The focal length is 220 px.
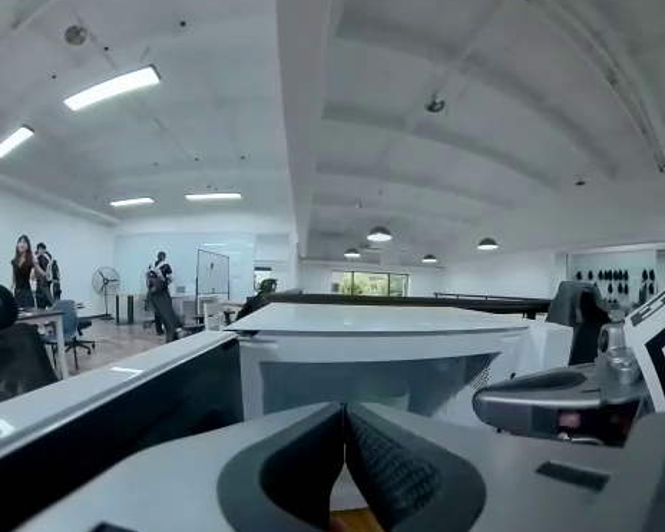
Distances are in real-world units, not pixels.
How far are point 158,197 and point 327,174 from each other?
5088mm

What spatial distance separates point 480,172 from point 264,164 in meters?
5.295

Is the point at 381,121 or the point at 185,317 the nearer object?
the point at 381,121

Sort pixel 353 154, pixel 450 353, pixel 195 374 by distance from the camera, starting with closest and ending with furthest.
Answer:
pixel 195 374 → pixel 450 353 → pixel 353 154

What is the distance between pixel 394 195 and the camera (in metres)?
5.987

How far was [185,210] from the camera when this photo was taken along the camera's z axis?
18.991 feet

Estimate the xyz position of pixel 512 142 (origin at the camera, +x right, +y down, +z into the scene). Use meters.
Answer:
(3.534, -2.631, 3.374)

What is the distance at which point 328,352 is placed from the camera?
19.9cm

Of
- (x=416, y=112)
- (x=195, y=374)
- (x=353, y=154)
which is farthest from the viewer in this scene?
(x=353, y=154)

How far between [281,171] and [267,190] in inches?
32.86

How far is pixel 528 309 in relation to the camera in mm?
1072

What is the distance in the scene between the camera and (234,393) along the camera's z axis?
0.535 feet

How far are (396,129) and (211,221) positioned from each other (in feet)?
17.451

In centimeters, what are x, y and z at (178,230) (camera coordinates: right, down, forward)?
(-446.8, -115.4, 567.7)

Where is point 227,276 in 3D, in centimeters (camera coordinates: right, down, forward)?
(-296.8, 22.9, 582.7)

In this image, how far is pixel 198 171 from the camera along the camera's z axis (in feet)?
17.010

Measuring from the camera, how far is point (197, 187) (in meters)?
5.744

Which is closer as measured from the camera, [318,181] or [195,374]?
[195,374]

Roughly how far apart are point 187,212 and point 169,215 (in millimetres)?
548

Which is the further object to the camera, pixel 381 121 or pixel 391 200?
pixel 391 200

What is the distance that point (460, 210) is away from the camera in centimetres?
612.0

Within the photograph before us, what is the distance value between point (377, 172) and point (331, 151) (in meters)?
1.320

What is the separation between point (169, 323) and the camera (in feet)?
6.961
